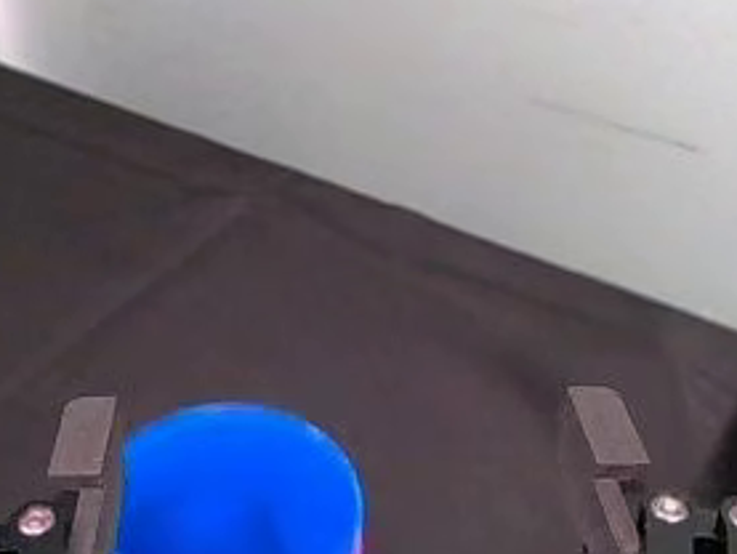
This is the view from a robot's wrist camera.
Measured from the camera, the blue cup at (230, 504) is 268 millimetres away.
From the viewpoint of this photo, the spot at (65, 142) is 576 millimetres away.
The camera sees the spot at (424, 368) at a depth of 438 millimetres.
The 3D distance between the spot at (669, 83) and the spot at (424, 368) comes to 368 millimetres.
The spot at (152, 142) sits 583 millimetres from the camera.
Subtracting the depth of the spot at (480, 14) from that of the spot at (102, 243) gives -268 millimetres.
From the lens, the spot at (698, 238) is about 756 millimetres away.
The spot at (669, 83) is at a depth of 714 millimetres.
